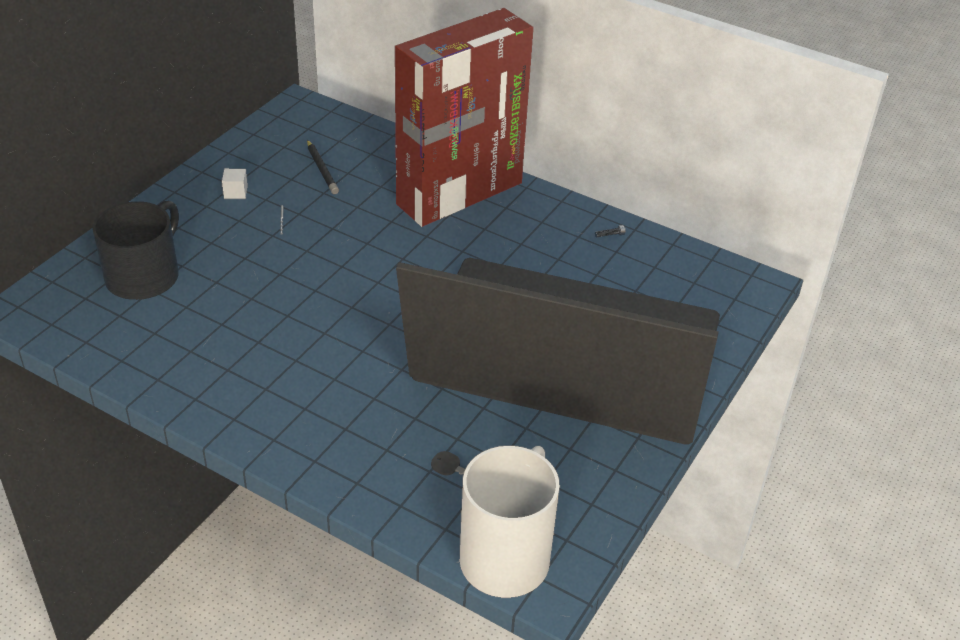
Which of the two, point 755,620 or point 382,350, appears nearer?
point 382,350

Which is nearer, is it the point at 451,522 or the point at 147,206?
the point at 451,522

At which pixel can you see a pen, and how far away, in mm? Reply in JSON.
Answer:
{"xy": [322, 168], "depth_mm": 1608}

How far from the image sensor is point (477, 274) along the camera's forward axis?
145.9 cm

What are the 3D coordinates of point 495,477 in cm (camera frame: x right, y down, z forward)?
(1.5, 14.8, 114.9)

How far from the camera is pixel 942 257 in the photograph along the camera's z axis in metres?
2.619

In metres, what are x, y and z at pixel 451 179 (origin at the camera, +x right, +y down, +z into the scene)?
(-0.035, -0.175, 1.524)

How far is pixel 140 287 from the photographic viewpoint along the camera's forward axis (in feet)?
4.627

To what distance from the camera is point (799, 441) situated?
2214 mm

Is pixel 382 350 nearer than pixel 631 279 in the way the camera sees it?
Yes

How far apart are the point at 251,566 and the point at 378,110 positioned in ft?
2.474

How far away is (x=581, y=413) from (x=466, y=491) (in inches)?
9.77

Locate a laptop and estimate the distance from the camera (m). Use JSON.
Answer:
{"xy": [559, 345], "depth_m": 1.206}

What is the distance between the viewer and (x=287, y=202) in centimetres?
156.7

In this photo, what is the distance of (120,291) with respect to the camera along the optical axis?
1416 millimetres

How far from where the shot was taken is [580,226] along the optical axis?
1.554 meters

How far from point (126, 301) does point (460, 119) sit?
447 mm

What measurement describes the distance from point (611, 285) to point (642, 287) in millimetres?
37

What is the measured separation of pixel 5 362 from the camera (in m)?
1.472
